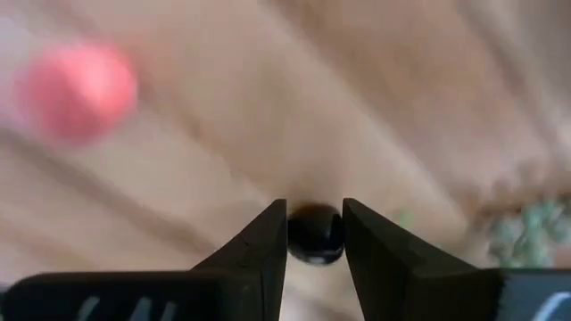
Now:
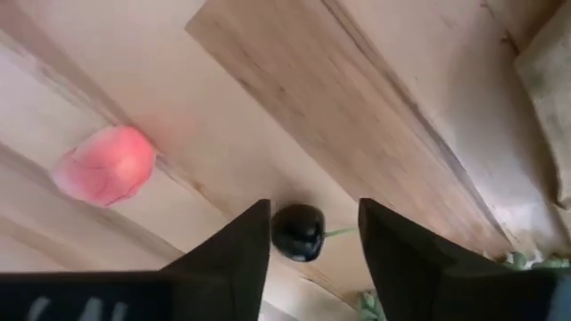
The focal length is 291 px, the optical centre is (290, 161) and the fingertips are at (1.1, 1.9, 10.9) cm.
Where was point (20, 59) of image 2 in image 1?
out of view
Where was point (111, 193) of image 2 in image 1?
[77, 128]
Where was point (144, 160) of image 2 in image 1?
[120, 87]
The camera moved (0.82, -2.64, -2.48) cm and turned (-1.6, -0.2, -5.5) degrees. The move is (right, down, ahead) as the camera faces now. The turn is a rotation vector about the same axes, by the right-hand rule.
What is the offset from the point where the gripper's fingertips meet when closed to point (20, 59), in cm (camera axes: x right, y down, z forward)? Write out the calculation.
In image 1: out of view, so can't triangulate
Estimated depth ≈ 9.6 cm
Right of the camera = (x - centre x) × depth / focal length = (20 - 290) × 9.6 / 291 = -8.9 cm
Down from the camera = (y - centre y) × depth / focal length = (59 - 161) × 9.6 / 291 = -3.4 cm
Offset = (right, down, depth) - fingertips = (-8.9, -3.4, 9.6) - (1.1, 1.9, 10.9) = (-10.0, -5.3, -1.3) cm
Between the fingers? no
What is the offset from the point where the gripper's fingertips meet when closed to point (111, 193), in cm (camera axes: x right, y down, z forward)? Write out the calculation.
In image 1: (77, 128)
Lens distortion: small
Corrected for the turn = (77, 128) rotated by (1.6, 0.2, 5.5) degrees = (82, 100)
Parallax in y = 100 - 193 = -93 px
Pixels from centre = 100 - 161 = -61 px
Depth = (focal length × move down - pixels from centre × move ahead) / parallax = (291 × (-2.64) - (-61) × (-2.48)) / (-93) = (-768.24 - 151.28) / (-93) = -919.52 / (-93) = 9.9 cm
Right of the camera = (x - centre x) × depth / focal length = (111 - 290) × 9.9 / 291 = -6.1 cm
Down from the camera = (y - centre y) × depth / focal length = (193 - 161) × 9.9 / 291 = 1.1 cm
Offset = (right, down, depth) - fingertips = (-6.1, 1.1, 9.9) - (1.1, 1.9, 10.9) = (-7.2, -0.8, -1.0) cm
Between the fingers? no
